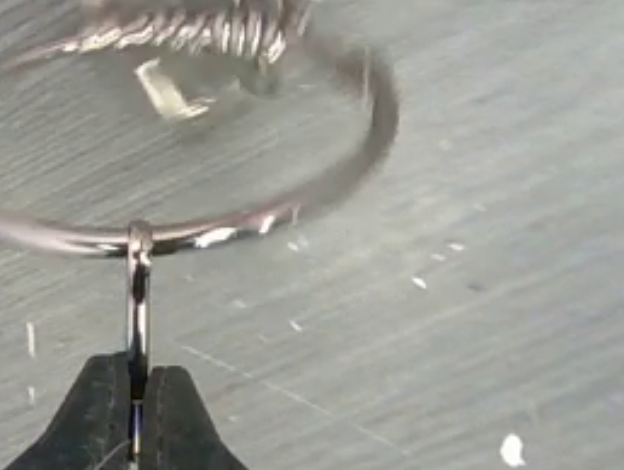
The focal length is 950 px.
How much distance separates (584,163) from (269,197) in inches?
3.10

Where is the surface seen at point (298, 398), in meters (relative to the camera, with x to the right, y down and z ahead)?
(-0.004, 0.046, 0.267)

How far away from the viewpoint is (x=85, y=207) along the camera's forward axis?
9.77 inches

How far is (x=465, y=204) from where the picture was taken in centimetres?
25.5

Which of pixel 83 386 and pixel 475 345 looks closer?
pixel 83 386

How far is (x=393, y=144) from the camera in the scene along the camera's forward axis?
0.817 feet

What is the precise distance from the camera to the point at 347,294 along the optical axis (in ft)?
0.85

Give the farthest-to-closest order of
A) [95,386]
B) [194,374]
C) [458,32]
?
[194,374], [458,32], [95,386]

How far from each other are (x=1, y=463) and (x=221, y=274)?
0.09 m

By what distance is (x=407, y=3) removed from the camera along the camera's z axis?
0.786 ft

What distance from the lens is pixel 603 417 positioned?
0.900 ft

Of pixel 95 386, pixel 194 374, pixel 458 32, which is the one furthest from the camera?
pixel 194 374

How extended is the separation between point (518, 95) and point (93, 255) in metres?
0.11

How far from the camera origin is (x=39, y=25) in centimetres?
23.4

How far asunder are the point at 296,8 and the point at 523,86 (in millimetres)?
59

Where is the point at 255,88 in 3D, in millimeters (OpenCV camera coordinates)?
(-15, -37, 242)

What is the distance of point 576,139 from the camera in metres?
0.25

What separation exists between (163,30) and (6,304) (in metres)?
0.09

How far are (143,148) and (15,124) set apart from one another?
0.112 feet

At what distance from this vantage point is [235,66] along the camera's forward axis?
23.9cm

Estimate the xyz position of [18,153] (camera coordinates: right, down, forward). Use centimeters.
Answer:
(-7.7, -2.2, 24.3)

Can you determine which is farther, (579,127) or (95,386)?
(579,127)

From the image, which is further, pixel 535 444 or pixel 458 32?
pixel 535 444
